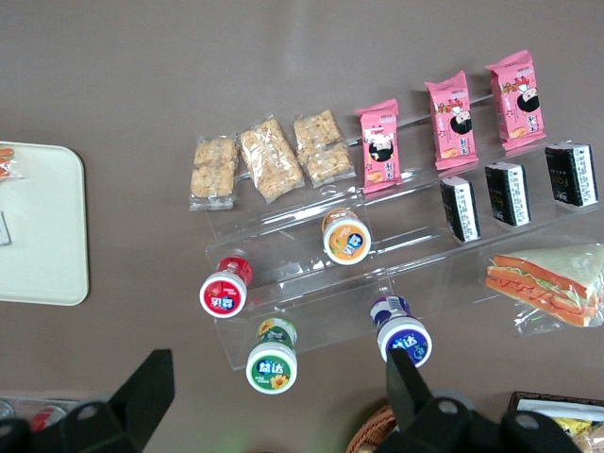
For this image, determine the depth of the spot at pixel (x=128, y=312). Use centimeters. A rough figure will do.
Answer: ~62 centimeters.
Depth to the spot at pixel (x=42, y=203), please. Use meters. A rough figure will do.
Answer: ~0.58 meters.
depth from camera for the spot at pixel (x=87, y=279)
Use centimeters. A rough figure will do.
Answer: ~61 centimeters.
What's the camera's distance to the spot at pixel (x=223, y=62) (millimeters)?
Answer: ~539 millimeters.
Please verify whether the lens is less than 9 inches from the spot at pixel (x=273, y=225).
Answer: No.
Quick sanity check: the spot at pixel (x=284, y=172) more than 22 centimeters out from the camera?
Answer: Yes.
